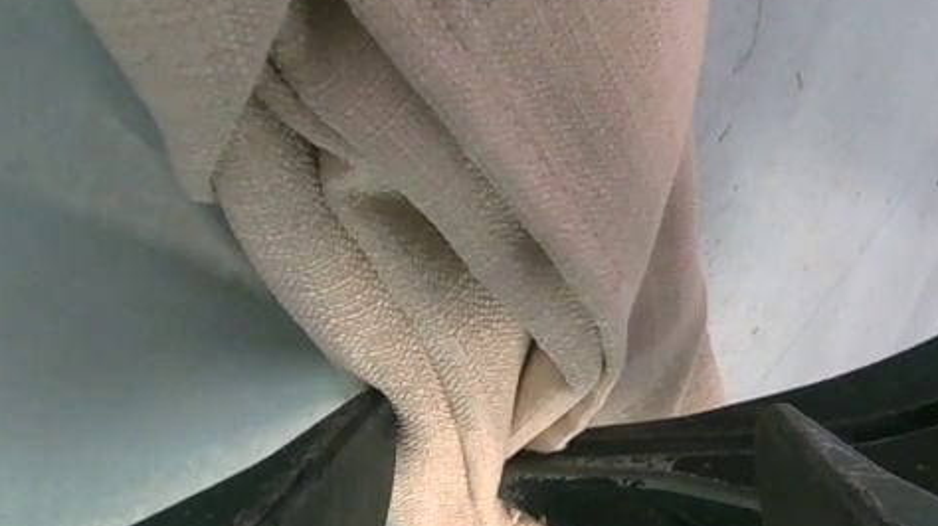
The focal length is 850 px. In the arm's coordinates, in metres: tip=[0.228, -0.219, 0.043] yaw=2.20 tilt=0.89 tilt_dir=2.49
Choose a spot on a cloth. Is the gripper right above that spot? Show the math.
Cloth: pixel (398, 16)
Going straight down, the gripper lands at: (515, 386)
Gap right in the image ≈ -0.017 m
Gap up in the image ≈ 0.072 m
Image right, in the arm's axes = (cos(yaw), sin(yaw)) = (cos(2.20), sin(2.20)) = (-0.589, 0.808)
Image up, in the arm's axes = (-sin(yaw), cos(yaw)) = (-0.808, -0.589)
Move = gap right × image right + gap up × image up = -0.017 × (-0.589, 0.808) + 0.072 × (-0.808, -0.589) = (-0.048, -0.056) m
Goal = tip + move = (0.228, -0.219) + (-0.048, -0.056) = (0.180, -0.275) m
Length of the move = √((-0.048)² + (-0.056)²) = 0.074 m
Lined up (within 0.02 m)? 0.074 ≥ 0.02, so no
